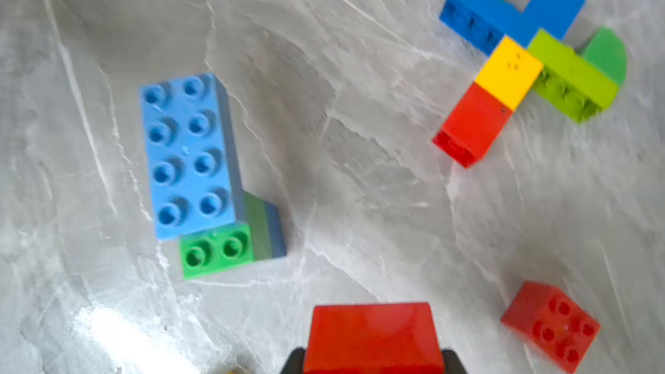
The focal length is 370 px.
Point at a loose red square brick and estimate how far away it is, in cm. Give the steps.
Location: (550, 325)
Edges: (534, 346), (571, 299)
Size in the image = √((571 − 534)² + (346 − 299)²) = 60 px
True size ≈ 3.2 cm
Depth = focal length × true size / size in the image = 370 × 3.2 / 60 = 19.7 cm
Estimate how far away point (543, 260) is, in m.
0.25
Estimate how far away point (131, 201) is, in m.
0.24
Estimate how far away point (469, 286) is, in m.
0.24
